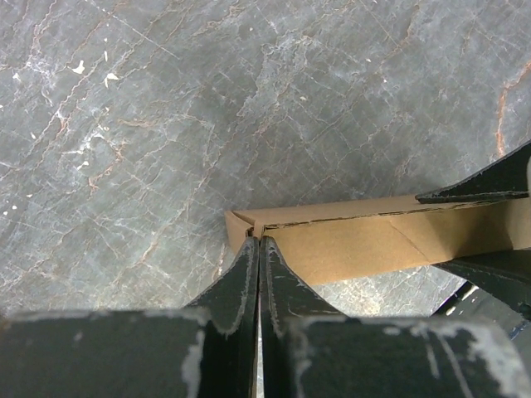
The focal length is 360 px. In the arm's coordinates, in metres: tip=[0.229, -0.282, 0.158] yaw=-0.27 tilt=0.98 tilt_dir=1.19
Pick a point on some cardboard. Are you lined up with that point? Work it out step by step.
Cardboard: at (358, 238)
Where the gripper would land if lowered straight down: (232, 239)
Error right in the image ~ 0.048 m
Error up in the image ~ 0.002 m
Image right, in the arm's axes = (cos(yaw), sin(yaw)) = (cos(-0.27), sin(-0.27)) = (0.964, -0.267)
Image up, in the arm's axes = (-sin(yaw), cos(yaw)) = (0.267, 0.964)
Move = error right * image right + error up * image up = 0.048 * (0.964, -0.267) + 0.002 * (0.267, 0.964) = (0.047, -0.011) m
Target = tip + move = (0.229, -0.282) + (0.047, -0.011) = (0.276, -0.293) m
Length of the move = sqrt(0.047**2 + (-0.011)**2) = 0.048 m
Lined up (within 0.02 m)? 0.048 >= 0.02, so no
